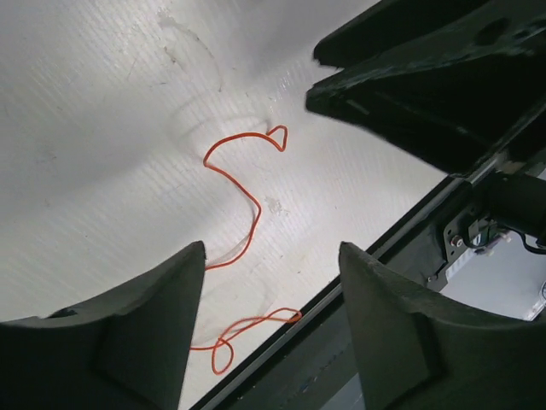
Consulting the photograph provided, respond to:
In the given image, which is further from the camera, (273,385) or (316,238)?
(273,385)

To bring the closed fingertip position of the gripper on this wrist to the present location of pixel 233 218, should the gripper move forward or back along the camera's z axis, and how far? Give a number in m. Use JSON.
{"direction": "forward", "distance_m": 0.079}

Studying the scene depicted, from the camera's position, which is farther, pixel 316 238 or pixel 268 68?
pixel 316 238

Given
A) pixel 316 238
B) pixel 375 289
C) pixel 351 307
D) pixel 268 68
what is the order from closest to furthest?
1. pixel 375 289
2. pixel 351 307
3. pixel 268 68
4. pixel 316 238

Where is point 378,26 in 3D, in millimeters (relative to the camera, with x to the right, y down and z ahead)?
(47, -83, 151)

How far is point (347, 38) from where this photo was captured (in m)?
0.160

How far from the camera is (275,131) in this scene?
217 millimetres

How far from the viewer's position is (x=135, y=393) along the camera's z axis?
80 mm

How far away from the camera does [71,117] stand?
157 mm

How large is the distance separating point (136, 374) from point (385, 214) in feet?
0.902

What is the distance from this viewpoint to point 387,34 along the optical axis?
152 mm

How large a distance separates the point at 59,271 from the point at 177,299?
0.112m

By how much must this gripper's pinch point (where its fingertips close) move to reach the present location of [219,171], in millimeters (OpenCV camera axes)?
(-33, -41, 59)

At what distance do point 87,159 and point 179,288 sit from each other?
0.097 metres

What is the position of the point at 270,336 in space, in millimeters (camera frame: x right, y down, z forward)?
(-5, 115, 305)

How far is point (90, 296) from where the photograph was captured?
199mm

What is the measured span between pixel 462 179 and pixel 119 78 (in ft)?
1.156

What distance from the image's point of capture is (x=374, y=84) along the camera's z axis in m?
0.129

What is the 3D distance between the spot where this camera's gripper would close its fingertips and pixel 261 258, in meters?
0.111

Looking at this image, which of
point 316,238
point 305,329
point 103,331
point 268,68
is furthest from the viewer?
point 305,329

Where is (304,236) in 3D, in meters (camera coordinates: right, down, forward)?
(0.024, 0.021, 0.272)

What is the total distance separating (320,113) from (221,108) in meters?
0.067

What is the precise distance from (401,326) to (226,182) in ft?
0.503

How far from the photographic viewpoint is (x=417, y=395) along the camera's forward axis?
7.4 cm

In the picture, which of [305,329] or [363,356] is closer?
[363,356]

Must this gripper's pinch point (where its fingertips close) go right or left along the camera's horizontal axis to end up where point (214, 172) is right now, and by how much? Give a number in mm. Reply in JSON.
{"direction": "left", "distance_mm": 36}

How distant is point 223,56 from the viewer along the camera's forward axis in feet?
0.593
